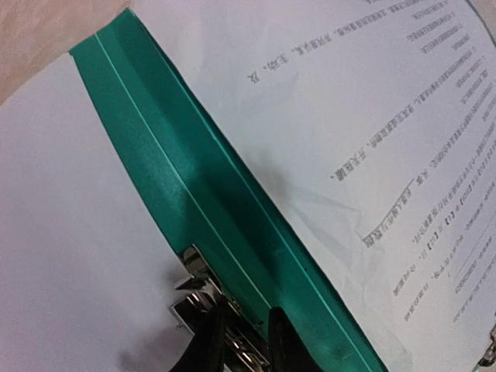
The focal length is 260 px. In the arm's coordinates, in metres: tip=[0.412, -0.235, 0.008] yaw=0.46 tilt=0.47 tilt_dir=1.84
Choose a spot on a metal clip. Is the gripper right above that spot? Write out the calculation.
Metal clip: at (246, 350)
Spot straight below the gripper: (243, 304)
Error right in the picture ≈ 0.001 m
Error up in the picture ≈ -0.023 m
Picture right, in the arm's axes = (cos(yaw), sin(yaw)) = (cos(0.46), sin(0.46)) = (0.896, 0.444)
Picture up, in the arm's axes = (-sin(yaw), cos(yaw)) = (-0.444, 0.896)
Move = error right · picture right + error up · picture up = 0.001 · (0.896, 0.444) + (-0.023) · (-0.444, 0.896) = (0.011, -0.020) m
Goal = tip + move = (0.412, -0.235) + (0.011, -0.020) = (0.423, -0.255) m
Length of the move = √(0.011² + (-0.020)²) = 0.023 m
Lined up (within 0.02 m)? 0.023 ≥ 0.02, so no
